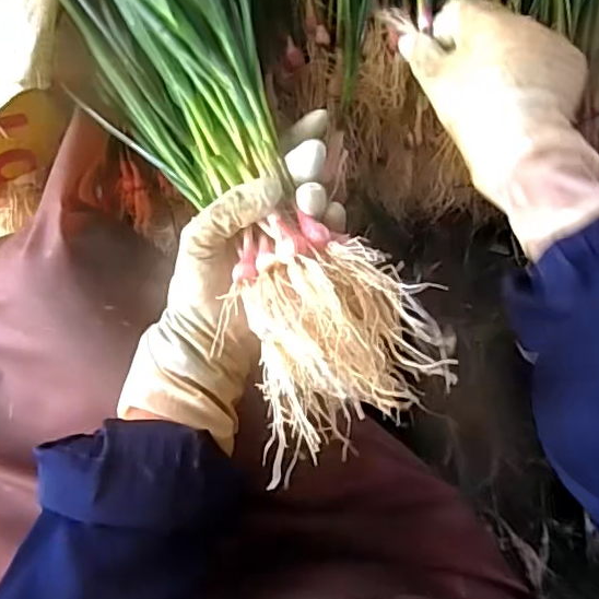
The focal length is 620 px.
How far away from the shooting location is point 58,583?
295mm

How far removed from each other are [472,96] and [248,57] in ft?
0.454

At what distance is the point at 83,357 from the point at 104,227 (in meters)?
0.084

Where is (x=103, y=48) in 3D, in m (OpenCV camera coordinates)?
(-0.133, -0.170, 0.399)

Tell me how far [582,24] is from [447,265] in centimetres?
25.2

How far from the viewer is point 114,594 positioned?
0.295m

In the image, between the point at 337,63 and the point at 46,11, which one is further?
the point at 337,63

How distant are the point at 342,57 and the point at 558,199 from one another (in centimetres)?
20.6

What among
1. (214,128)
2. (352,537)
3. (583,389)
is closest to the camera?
(583,389)

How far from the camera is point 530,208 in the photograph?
0.351 metres

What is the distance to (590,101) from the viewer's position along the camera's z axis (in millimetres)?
549

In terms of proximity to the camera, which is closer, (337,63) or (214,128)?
(214,128)

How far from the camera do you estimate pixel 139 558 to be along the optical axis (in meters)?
0.311

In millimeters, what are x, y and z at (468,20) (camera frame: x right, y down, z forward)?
(101, -170, 375)

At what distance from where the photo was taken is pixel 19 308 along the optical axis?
380mm

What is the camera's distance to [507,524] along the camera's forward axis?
76.1 cm

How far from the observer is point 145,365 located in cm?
36.6

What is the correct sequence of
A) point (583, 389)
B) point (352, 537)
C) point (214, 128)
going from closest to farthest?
point (583, 389) → point (214, 128) → point (352, 537)

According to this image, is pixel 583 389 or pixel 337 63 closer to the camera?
pixel 583 389

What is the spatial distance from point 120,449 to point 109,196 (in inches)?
11.64

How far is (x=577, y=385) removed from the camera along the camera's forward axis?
34.4cm

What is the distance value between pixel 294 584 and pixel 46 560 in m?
0.157

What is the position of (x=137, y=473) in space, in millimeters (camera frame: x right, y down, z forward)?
(-86, 90, 326)
